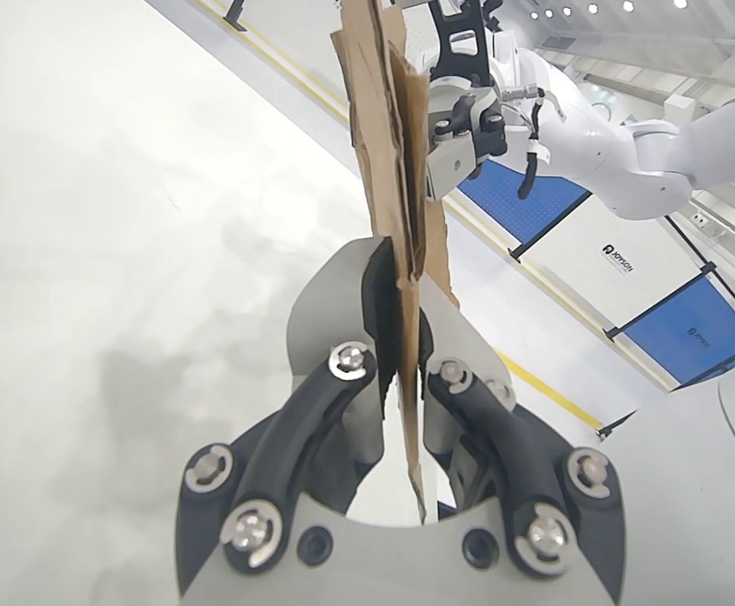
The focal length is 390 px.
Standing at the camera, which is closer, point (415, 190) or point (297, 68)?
point (415, 190)

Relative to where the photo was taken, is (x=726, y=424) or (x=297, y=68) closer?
(x=726, y=424)

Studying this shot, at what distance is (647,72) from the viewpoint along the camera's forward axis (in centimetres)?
498.2

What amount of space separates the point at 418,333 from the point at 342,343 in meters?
0.02

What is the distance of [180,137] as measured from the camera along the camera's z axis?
0.39 meters

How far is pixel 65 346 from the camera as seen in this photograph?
0.695 feet

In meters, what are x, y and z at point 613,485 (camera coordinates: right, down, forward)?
(0.045, 0.033, 0.067)

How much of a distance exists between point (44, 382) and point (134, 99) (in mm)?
310

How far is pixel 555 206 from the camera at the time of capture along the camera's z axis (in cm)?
302.1

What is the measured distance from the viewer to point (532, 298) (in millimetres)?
2881

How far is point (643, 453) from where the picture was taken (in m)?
0.33

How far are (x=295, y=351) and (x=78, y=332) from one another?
0.602 feet

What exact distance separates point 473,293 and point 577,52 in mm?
5404

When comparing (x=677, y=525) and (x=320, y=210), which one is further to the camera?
(x=320, y=210)

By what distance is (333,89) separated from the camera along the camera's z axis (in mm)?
2819

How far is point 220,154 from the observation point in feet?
1.37

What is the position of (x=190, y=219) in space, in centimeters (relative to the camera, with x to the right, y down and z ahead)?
(-14.8, -7.0, 32.9)

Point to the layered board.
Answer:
[371,84]
